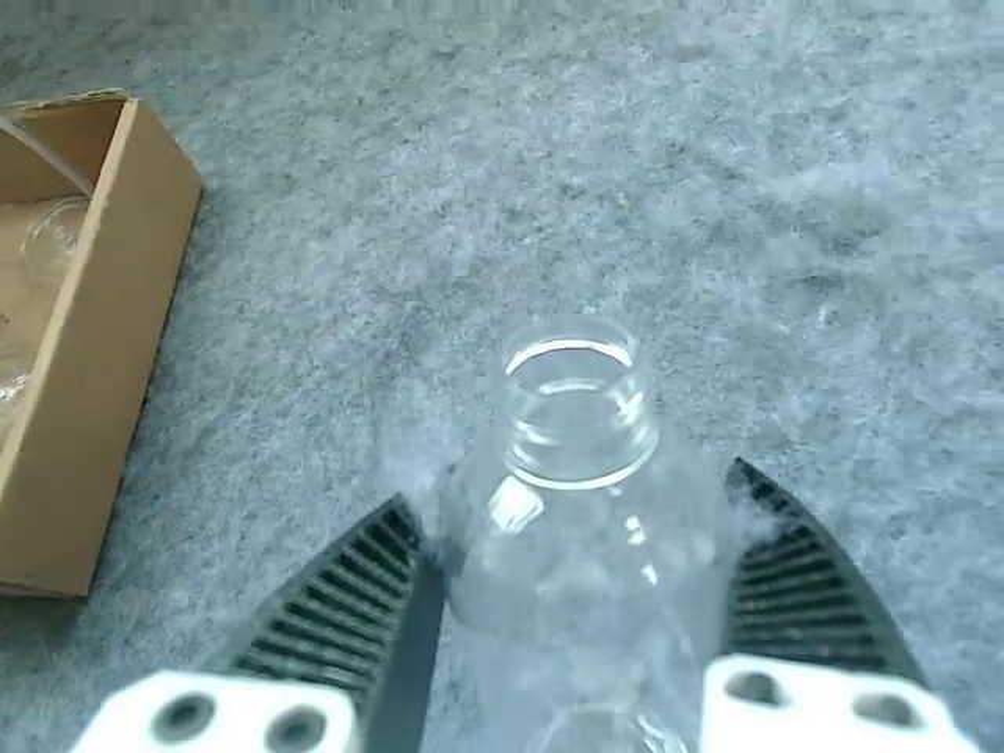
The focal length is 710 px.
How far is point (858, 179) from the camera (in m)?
0.212
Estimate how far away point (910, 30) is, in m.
0.230
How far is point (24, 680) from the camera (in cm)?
19.9
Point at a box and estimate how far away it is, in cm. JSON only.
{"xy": [85, 330], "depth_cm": 20.1}
